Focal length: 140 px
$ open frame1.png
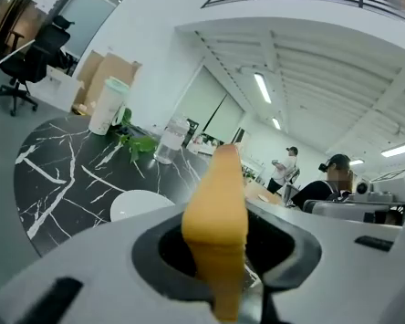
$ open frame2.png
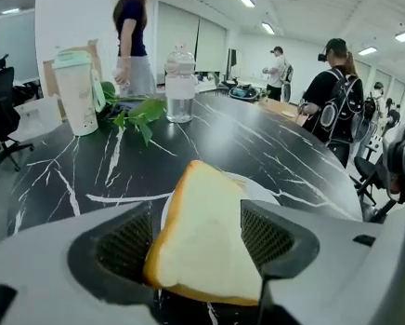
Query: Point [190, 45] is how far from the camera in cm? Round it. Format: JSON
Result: {"result_cm": 320}
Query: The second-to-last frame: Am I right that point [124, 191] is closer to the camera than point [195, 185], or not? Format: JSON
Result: {"result": true}
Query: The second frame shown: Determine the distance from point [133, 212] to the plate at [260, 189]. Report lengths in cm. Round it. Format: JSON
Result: {"result_cm": 17}
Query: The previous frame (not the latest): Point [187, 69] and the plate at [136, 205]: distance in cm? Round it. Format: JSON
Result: {"result_cm": 370}
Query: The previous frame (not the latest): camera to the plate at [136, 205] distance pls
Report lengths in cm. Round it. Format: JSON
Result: {"result_cm": 28}
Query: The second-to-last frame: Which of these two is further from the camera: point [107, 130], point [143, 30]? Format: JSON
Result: {"result": "point [143, 30]"}
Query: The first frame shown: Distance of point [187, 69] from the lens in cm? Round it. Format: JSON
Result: {"result_cm": 305}
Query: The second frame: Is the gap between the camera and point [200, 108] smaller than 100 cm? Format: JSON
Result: {"result": true}
